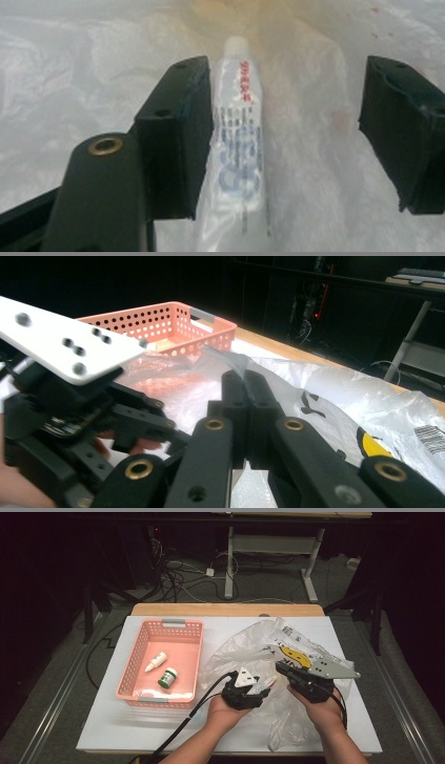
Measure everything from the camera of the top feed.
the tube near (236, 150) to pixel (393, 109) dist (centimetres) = 7.1
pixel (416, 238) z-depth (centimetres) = 13.3
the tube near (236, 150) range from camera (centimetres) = 14.6
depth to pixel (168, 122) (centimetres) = 7.9
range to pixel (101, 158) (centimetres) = 7.5
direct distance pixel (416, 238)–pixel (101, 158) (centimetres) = 12.1
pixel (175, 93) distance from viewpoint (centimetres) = 9.0
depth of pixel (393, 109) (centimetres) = 8.8
